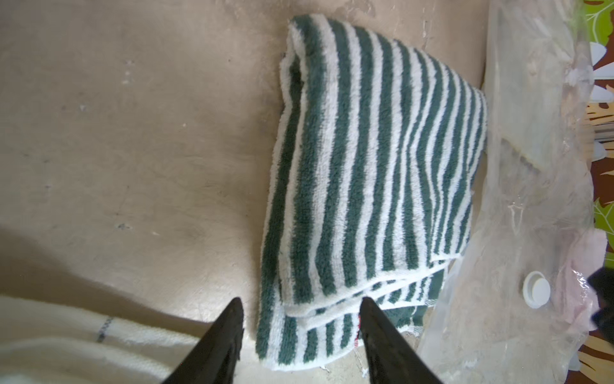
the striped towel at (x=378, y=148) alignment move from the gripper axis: Right 0.044 meters; up 0.050 meters.
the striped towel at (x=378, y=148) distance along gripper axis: 0.063 meters.
